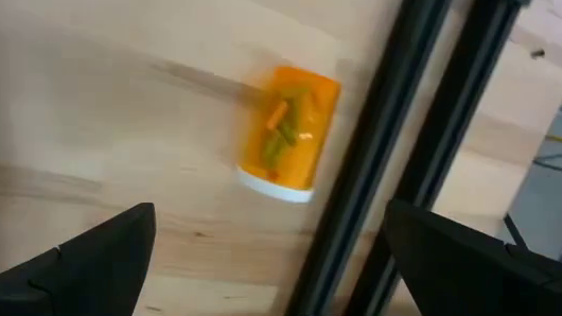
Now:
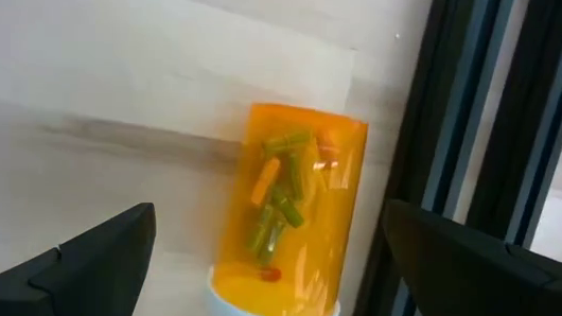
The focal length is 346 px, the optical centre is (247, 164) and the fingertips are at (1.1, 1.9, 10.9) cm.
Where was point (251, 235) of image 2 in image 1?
[264, 147]
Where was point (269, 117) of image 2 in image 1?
[286, 76]
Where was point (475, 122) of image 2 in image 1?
[411, 96]
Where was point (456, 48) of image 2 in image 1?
[404, 45]
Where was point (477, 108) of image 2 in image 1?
[414, 87]
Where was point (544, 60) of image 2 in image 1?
[464, 60]
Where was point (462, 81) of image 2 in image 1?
[406, 67]
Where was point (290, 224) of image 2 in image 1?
[288, 144]
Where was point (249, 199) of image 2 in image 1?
[266, 126]
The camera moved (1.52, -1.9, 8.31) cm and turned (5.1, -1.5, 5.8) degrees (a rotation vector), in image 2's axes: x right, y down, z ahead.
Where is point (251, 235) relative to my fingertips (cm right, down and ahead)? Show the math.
Match in image 1: (264, 147)
Lens distortion: small
With the camera's turn undone = (264, 147) rotated by (-5.1, 1.5, -5.8) degrees = (273, 176)
Parallax in y = 176 − 235 = -59 px
Pixels from centre = 176 − 164 = 12 px
Depth = (focal length × move down − pixels from centre × move ahead) / parallax = (346 × (-1.9) − 12 × 8.31) / (-59) = (-657.4 − 99.72) / (-59) = -757.12 / (-59) = 12.8 cm
Right of the camera = (x − centre x) × depth / focal length = (251 − 247) × 12.8 / 346 = 0.1 cm
Down from the camera = (y − centre y) × depth / focal length = (235 − 164) × 12.8 / 346 = 2.6 cm
From the fingertips = (right, down, depth) − fingertips = (0.1, 2.6, 12.8) − (1.1, 1.9, 10.9) = (-1.0, 0.7, 1.9) cm
Would closing now pinch that exact spot? maybe
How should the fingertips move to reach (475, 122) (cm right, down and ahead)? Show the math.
Match in image 1: (411, 96)
Lens distortion: small
With the camera's turn undone = (411, 96) rotated by (-5.1, 1.5, -5.8) degrees = (413, 110)
Parallax in x = 413 − 475 = -62 px
Pixels from centre = 413 − 247 = 166 px
Depth = (focal length × move right − pixels from centre × move ahead) / parallax = (346 × 1.52 − 166 × 8.31) / (-62) = (525.92 − 1379.46) / (-62) = -853.54 / (-62) = 13.8 cm
Right of the camera = (x − centre x) × depth / focal length = (475 − 247) × 13.8 / 346 = 9.1 cm
Down from the camera = (y − centre y) × depth / focal length = (122 − 164) × 13.8 / 346 = -1.7 cm
From the fingertips = (right, down, depth) − fingertips = (9.1, -1.7, 13.8) − (1.1, 1.9, 10.9) = (8.0, -3.6, 2.9) cm
Would closing now pinch that exact spot? no
